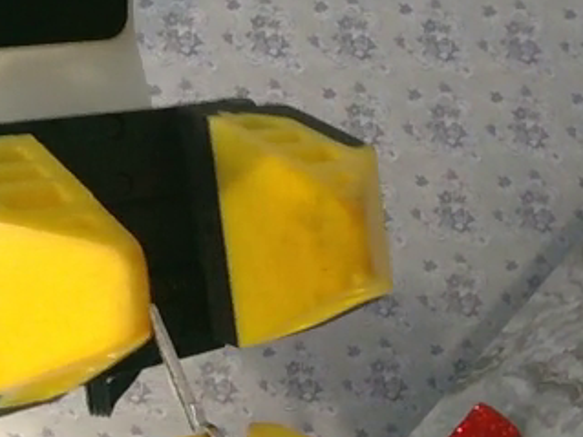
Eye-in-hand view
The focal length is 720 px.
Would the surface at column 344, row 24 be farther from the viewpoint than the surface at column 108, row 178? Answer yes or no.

Yes.

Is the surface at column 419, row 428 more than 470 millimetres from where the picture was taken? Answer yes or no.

Yes.

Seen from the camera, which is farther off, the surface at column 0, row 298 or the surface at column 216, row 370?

The surface at column 216, row 370.

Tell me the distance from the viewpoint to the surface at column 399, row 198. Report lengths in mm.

737 millimetres.

